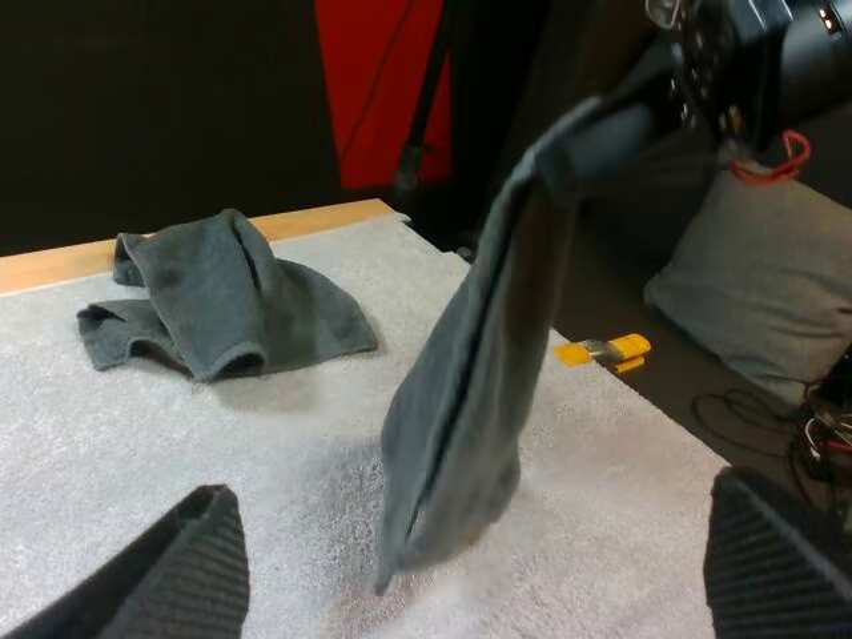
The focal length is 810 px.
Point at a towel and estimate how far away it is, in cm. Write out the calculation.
Location: (232, 312)
Endpoints: (79, 331), (321, 275)
Size in pixels = √((321 - 79)² + (331 - 275)²) = 248 px
Physical size ≈ 21.8 cm
Depth = focal length · physical size / size in pixels = 810 · 21.8 / 248 = 71.2 cm
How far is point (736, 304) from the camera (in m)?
1.27
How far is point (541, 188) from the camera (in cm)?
35.7
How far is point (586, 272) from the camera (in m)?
1.45
